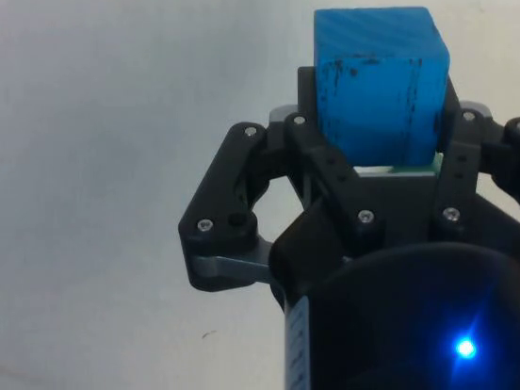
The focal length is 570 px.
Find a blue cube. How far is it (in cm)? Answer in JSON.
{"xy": [381, 82], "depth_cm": 18.1}
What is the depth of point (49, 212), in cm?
44.2
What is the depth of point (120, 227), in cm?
45.6
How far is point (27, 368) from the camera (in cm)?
54.1
